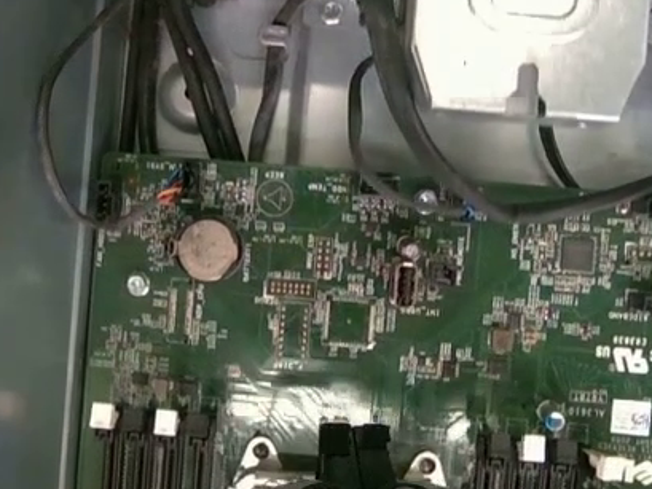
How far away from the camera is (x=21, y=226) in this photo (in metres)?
0.169

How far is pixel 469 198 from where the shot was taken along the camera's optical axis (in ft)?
0.576

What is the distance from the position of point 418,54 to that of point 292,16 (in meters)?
0.104

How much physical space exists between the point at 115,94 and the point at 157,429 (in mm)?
114

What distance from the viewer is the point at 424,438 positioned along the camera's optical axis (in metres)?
0.216

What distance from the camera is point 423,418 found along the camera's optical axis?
0.216m

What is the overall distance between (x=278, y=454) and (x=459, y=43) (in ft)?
0.489

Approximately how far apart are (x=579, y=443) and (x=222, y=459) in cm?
11.9

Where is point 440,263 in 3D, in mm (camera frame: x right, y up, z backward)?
(38, -6, -213)

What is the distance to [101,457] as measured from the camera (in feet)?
0.711

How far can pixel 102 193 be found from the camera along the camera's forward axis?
0.675 ft

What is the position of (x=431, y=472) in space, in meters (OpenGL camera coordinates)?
(0.035, -0.076, -0.216)

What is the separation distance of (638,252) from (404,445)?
0.101 meters

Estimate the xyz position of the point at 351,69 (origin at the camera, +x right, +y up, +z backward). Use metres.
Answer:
(0.009, 0.063, -0.222)

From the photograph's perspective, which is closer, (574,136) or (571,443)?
(571,443)

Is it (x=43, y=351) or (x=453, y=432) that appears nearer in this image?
(x=43, y=351)

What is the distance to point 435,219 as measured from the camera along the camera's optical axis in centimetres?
21.2

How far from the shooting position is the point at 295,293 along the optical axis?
214mm

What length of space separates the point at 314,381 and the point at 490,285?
0.067m

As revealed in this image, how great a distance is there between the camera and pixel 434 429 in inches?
8.50

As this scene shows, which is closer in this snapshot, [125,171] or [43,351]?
[43,351]
